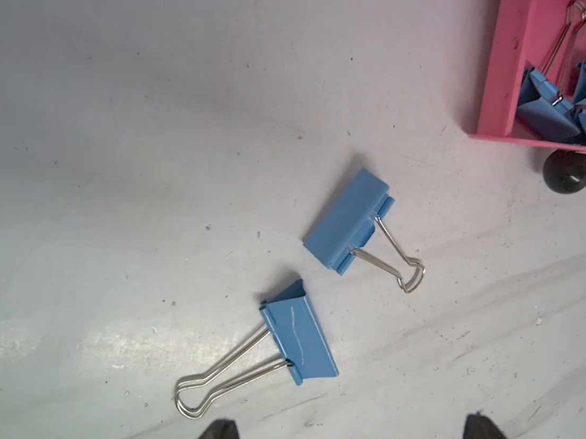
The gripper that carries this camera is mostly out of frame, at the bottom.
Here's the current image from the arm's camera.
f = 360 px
For the fingertips to be even with the boxy blue clip at (353, 219), the arm must advance 109 mm.
To bring the jaws onto the boxy blue clip at (353, 219) vertically in the wrist view, the gripper should travel 6 mm up.
